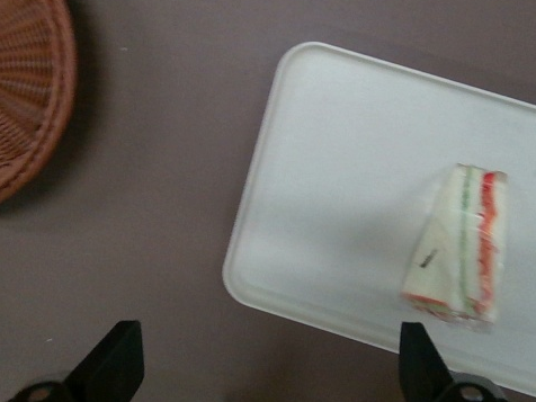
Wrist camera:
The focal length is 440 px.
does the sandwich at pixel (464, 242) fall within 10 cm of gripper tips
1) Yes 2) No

2)

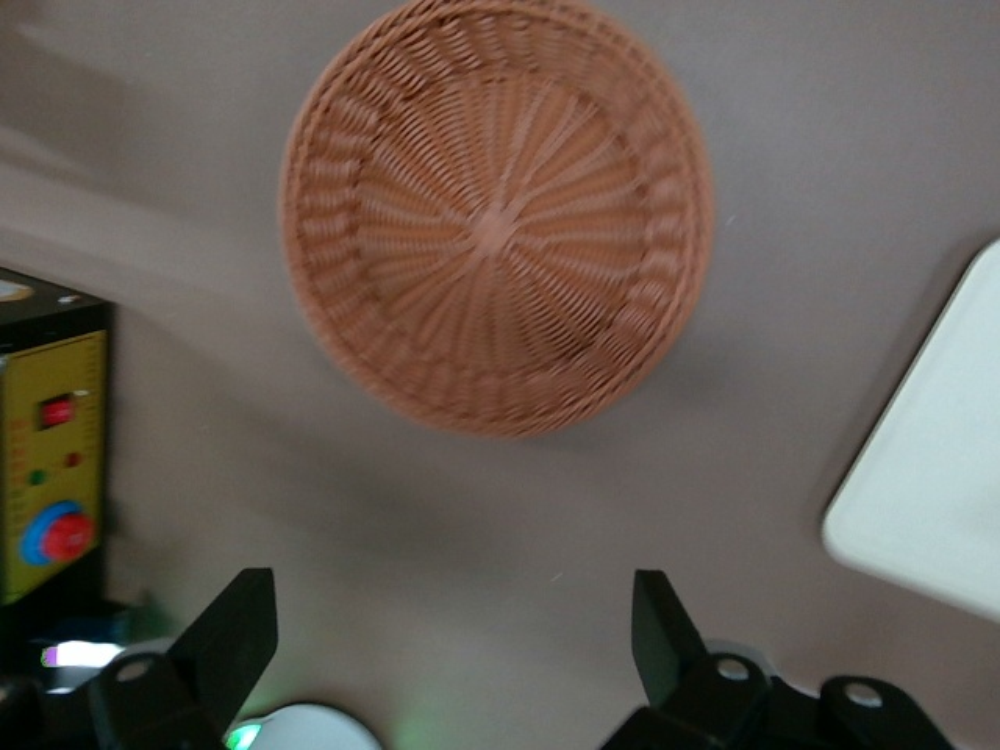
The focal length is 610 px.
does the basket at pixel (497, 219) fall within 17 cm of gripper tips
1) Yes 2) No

2)

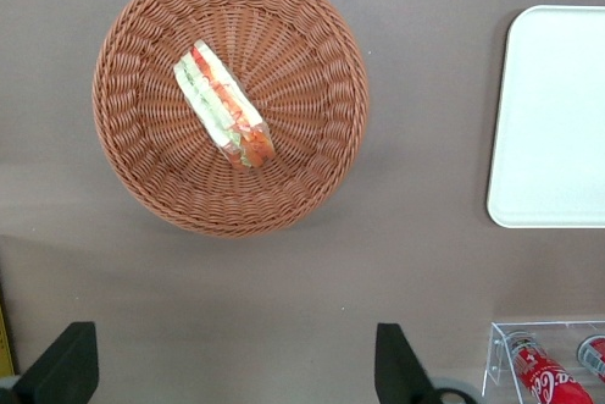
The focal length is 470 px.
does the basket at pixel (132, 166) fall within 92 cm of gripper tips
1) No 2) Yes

2)

